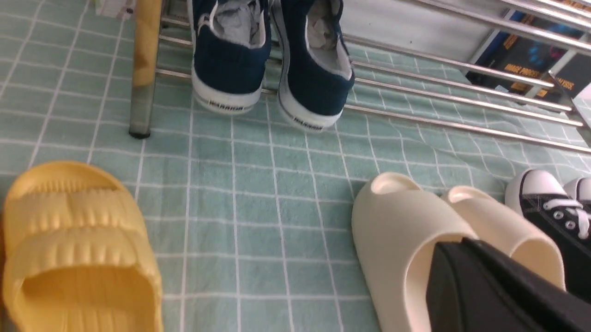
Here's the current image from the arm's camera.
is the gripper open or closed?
i can't tell, since only a dark part at the bottom right edge is in view and it doesn't clearly show both fingers.
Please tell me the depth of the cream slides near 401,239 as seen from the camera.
38.1 cm
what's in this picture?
a metal rack holds a pair of navy shoes with white soles, with yellow slides, cream slides and black and white sneakers on the greenish tiled floor around it.
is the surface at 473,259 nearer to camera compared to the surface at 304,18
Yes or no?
yes
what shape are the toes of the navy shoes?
the toes of the navy shoes are rounded.
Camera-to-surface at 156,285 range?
31.5 cm
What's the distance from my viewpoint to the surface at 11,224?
30.4 cm
